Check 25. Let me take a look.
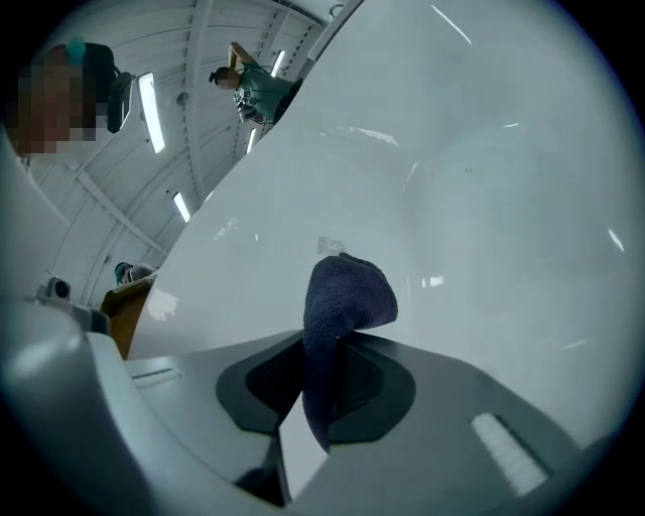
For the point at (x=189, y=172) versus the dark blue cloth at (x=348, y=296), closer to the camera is the dark blue cloth at (x=348, y=296).
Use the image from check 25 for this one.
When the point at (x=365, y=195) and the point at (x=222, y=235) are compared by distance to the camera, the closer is the point at (x=222, y=235).
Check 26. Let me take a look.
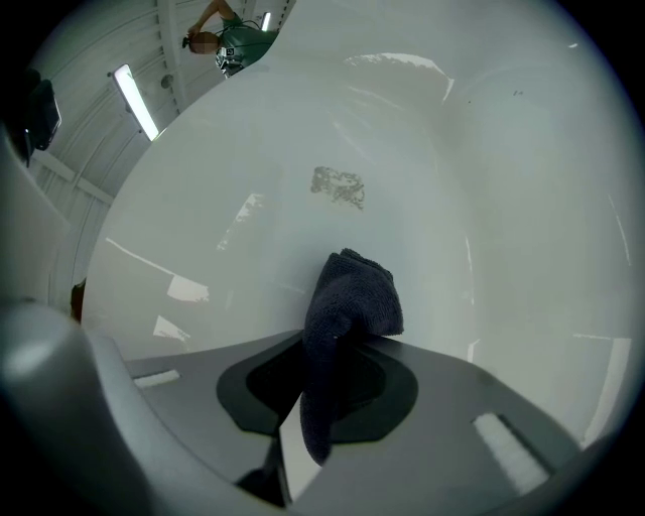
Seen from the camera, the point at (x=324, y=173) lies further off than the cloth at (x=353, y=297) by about 2.6 in.
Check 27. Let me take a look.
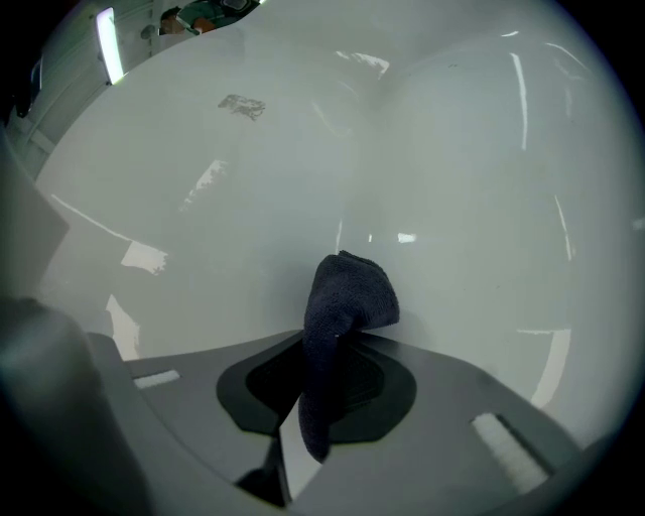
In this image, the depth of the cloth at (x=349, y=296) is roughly 3.4 in.
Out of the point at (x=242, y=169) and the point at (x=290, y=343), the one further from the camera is the point at (x=242, y=169).
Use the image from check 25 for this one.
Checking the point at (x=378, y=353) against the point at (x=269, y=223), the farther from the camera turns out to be the point at (x=269, y=223).
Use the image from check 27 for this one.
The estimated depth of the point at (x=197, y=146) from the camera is 4.7 in.
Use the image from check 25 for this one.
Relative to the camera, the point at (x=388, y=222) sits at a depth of 13.9 in.
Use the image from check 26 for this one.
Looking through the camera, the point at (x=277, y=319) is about 4.8 in away.
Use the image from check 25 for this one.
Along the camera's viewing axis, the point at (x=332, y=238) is 11.5 in out.
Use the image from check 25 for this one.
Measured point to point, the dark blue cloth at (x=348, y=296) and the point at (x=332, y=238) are 8.3 in apart.
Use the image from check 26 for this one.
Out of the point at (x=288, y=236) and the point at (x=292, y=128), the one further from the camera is the point at (x=292, y=128).
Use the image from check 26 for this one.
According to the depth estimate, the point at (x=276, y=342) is 3.1 in from the camera.
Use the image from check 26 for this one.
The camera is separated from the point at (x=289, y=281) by 5.1 in.
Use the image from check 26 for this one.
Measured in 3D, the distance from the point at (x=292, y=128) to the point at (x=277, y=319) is 8.6 in.
